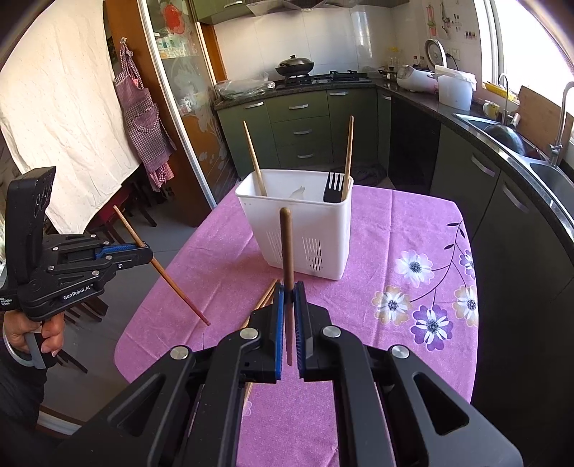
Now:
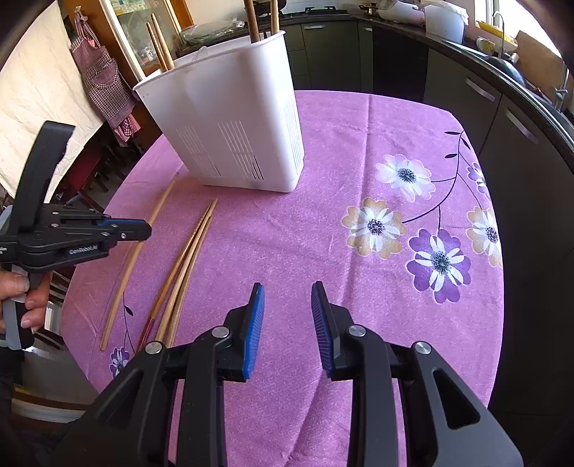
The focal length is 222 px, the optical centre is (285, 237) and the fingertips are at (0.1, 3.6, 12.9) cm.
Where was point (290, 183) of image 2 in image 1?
[340, 274]
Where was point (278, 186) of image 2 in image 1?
[330, 276]
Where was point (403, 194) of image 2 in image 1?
[411, 282]
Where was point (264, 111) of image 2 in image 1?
[336, 238]
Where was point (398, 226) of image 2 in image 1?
[407, 304]
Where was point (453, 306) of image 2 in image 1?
[439, 353]
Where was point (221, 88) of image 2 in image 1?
[312, 221]
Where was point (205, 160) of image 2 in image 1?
[280, 253]
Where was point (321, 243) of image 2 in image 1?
[359, 315]
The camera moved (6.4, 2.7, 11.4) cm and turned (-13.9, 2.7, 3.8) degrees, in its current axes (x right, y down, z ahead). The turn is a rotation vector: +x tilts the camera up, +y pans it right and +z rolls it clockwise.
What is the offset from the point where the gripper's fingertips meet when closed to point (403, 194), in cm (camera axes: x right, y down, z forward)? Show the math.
In image 1: (411, 282)
Lens distortion: too large to triangulate
Depth ≈ 20.6 cm
Right of the camera ≈ 12.4 cm
Down from the camera ≈ -4.4 cm
Offset = (right, down, depth) - fingertips = (12.4, -4.4, 20.6) - (0.1, 3.6, 12.9) = (12.3, -8.0, 7.7) cm
Between the fingers? no
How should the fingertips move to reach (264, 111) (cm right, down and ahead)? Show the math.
In image 1: (336, 238)
Lens distortion: too large to triangulate
Depth ≈ 14.4 cm
Right of the camera ≈ -1.5 cm
Down from the camera ≈ -9.2 cm
Offset = (right, down, depth) - fingertips = (-1.5, -9.2, 14.4) - (0.1, 3.6, 12.9) = (-1.6, -12.8, 1.5) cm
Between the fingers? no
